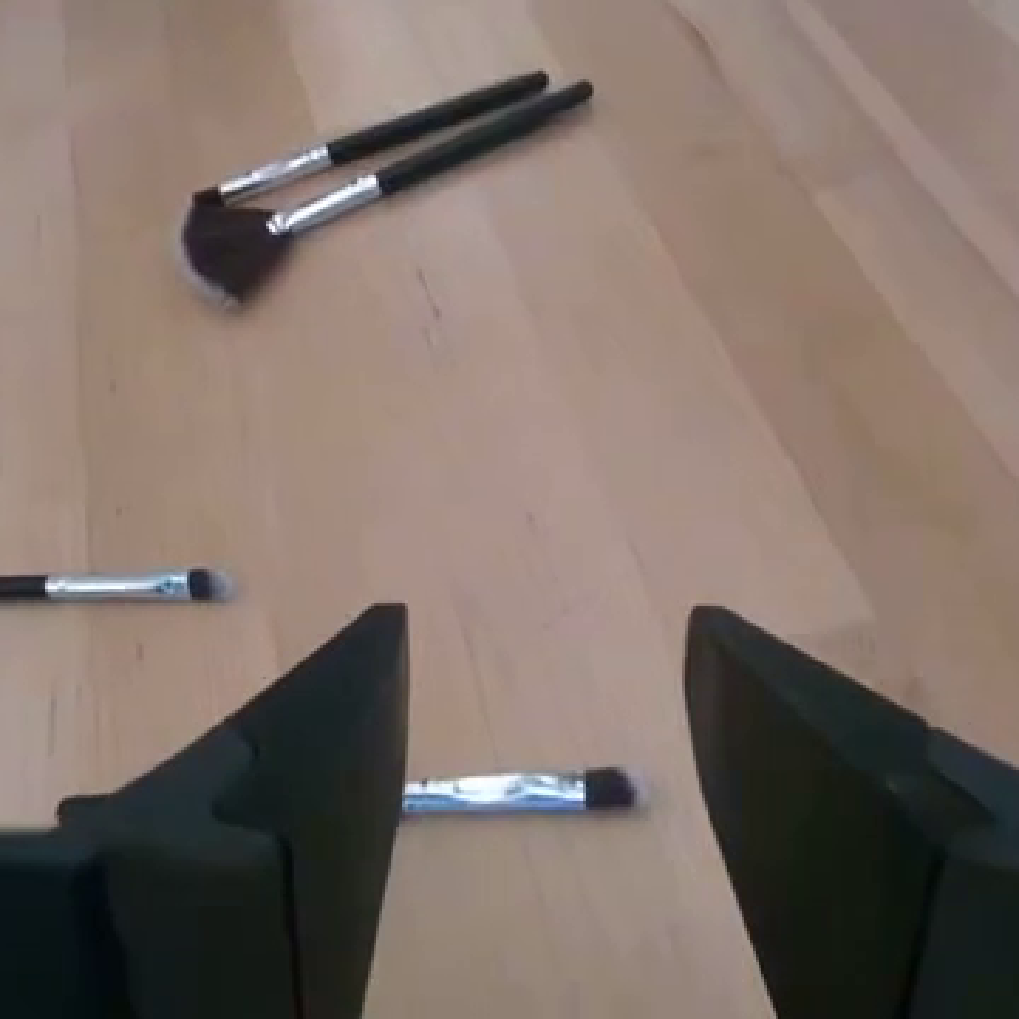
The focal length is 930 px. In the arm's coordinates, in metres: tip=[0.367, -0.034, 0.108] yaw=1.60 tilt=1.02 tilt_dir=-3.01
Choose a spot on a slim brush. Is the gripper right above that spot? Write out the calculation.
Slim brush: pixel (598, 791)
Where the gripper would land: (601, 899)
Error right in the picture ≈ 0.002 m
Error up in the picture ≈ 0.021 m
Picture right, in the arm's axes = (cos(yaw), sin(yaw)) = (cos(1.60), sin(1.60)) = (-0.029, 1.000)
Picture up, in the arm's axes = (-sin(yaw), cos(yaw)) = (-1.000, -0.029)
Move = error right * picture right + error up * picture up = 0.002 * (-0.029, 1.000) + 0.021 * (-1.000, -0.029) = (-0.021, 0.001) m
Goal = tip + move = (0.367, -0.034) + (-0.021, 0.001) = (0.346, -0.033) m
Length of the move = sqrt((-0.021)^2 + 0.001^2) = 0.021 m
Lined up (within 0.02 m)? 0.021 >= 0.02, so no
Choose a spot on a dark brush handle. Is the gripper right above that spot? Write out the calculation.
Dark brush handle: pixel (536, 114)
Where the gripper would land: (601, 899)
Error right in the picture ≈ -0.001 m
Error up in the picture ≈ 0.251 m
Picture right, in the arm's axes = (cos(yaw), sin(yaw)) = (cos(1.60), sin(1.60)) = (-0.029, 1.000)
Picture up, in the arm's axes = (-sin(yaw), cos(yaw)) = (-1.000, -0.029)
Move = error right * picture right + error up * picture up = -0.001 * (-0.029, 1.000) + 0.251 * (-1.000, -0.029) = (-0.251, -0.008) m
Goal = tip + move = (0.367, -0.034) + (-0.251, -0.008) = (0.116, -0.042) m
Length of the move = sqrt((-0.251)^2 + (-0.008)^2) = 0.251 m
Lined up (within 0.02 m)? 0.251 >= 0.02, so no
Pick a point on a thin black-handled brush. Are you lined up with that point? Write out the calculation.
Thin black-handled brush: pixel (233, 239)
Where the gripper would land: (601, 899)
Error right in the picture ≈ -0.102 m
Error up in the picture ≈ 0.201 m
Picture right, in the arm's axes = (cos(yaw), sin(yaw)) = (cos(1.60), sin(1.60)) = (-0.029, 1.000)
Picture up, in the arm's axes = (-sin(yaw), cos(yaw)) = (-1.000, -0.029)
Move = error right * picture right + error up * picture up = -0.102 * (-0.029, 1.000) + 0.201 * (-1.000, -0.029) = (-0.198, -0.108) m
Goal = tip + move = (0.367, -0.034) + (-0.198, -0.108) = (0.169, -0.142) m
Length of the move = sqrt((-0.198)^2 + (-0.108)^2) = 0.226 m
Lined up (within 0.02 m)? 0.226 >= 0.02, so no
